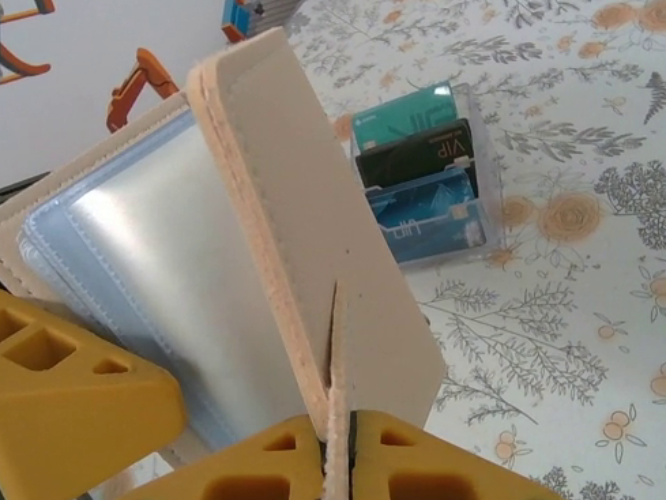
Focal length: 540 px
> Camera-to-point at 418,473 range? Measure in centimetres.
7.1 centimeters.
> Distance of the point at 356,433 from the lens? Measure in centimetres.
8.2 centimeters.
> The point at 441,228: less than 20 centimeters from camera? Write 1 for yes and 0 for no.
0
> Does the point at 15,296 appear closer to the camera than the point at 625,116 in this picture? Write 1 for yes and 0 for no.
1
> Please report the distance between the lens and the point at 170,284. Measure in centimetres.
11.1 centimeters.
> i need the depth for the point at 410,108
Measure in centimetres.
42.1 centimeters.
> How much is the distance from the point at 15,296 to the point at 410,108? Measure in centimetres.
34.8 centimeters.
